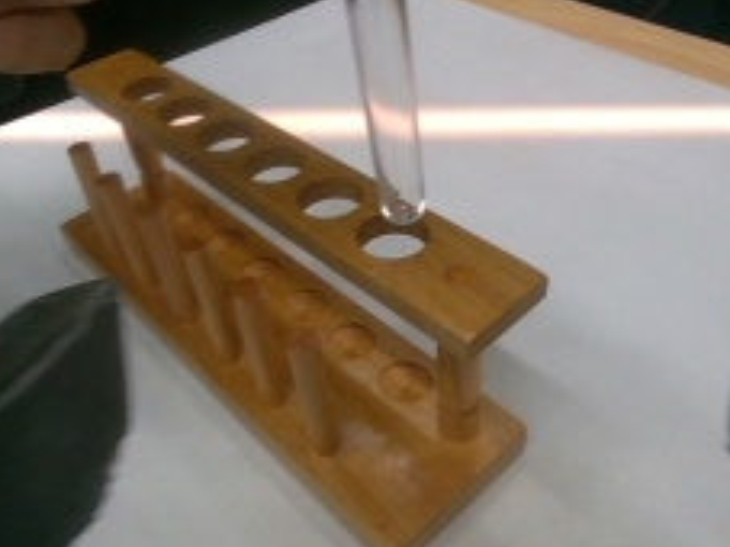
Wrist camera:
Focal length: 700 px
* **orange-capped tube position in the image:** No orange-capped tube in view
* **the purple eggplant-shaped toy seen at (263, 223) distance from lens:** No purple eggplant-shaped toy in this image
* **pixel of the empty wooden test-tube rack:** (300, 304)
* **dist point (88, 435) to point (667, 239):** 12 inches
